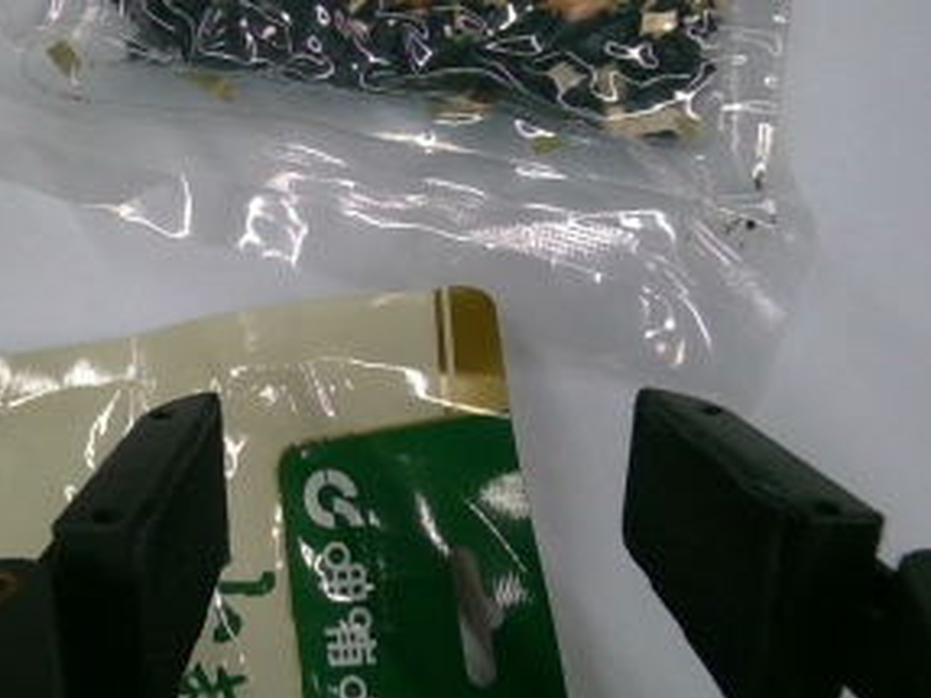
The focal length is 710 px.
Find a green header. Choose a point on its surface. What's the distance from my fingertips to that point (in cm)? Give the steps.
Where the fingertips would meet: pixel (421, 431), depth ≈ 11.2 cm
Green header: pixel (410, 618), depth ≈ 12.8 cm
Forward = object depth − fingertip depth = 12.8 − 11.2 = 1.6 cm
Right of the fingertips ≈ -0.1 cm
Down from the fingertips ≈ 3.5 cm
Straight-line distance = √(forward² + right² + down²) = √(1.6² + (-0.1)² + 3.5²) = 3.8 cm
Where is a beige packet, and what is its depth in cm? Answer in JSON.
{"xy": [4, 472], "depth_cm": 14.9}
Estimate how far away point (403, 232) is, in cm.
15.8
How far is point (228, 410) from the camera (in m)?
0.146
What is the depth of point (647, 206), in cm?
14.4
